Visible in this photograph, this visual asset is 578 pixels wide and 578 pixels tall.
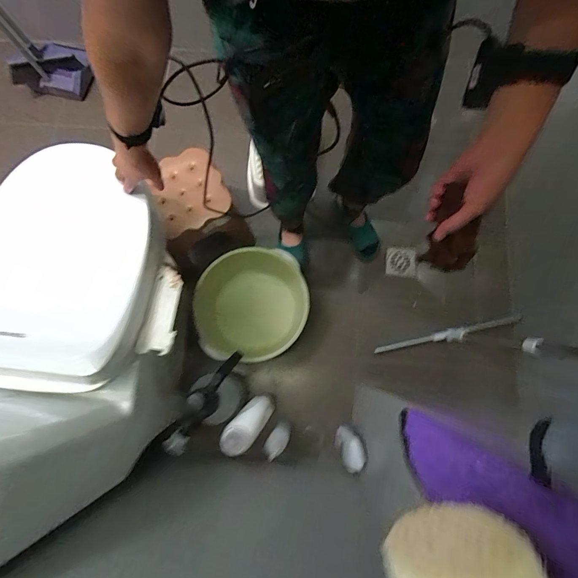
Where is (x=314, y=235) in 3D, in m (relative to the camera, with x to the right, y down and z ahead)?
(0.087, -0.186, 1.151)

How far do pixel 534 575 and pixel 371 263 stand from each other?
1084 millimetres

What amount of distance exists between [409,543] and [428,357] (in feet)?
3.150

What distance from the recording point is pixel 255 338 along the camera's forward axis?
1.076 metres

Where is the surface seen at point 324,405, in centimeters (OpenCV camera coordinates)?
(11.3, 37.3, 105.9)

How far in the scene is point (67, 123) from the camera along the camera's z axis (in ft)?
4.401

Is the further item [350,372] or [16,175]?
[350,372]

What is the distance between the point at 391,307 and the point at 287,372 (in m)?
0.422

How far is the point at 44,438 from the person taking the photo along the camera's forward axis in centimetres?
48.3

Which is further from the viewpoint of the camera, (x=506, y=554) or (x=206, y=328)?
(x=206, y=328)

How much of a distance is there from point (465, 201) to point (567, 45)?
6.66 inches

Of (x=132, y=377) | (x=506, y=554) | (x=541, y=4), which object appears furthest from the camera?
(x=132, y=377)

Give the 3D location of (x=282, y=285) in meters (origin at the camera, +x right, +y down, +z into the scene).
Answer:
(-0.024, -0.011, 1.141)

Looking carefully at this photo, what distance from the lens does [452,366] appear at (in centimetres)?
100.5

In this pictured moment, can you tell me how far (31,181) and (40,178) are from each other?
0.067ft

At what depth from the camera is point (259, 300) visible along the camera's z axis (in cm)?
112.0

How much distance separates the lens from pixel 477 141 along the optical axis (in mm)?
411

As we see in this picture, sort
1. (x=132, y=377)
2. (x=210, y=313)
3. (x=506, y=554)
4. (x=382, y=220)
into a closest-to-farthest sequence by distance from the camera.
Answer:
(x=506, y=554) → (x=132, y=377) → (x=210, y=313) → (x=382, y=220)

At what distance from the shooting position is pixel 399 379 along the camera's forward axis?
1.060 metres

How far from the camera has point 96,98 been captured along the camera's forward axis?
140.6 cm

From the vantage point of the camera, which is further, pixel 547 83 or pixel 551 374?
pixel 551 374

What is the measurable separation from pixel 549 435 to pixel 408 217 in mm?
729

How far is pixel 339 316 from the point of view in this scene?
115.3 cm
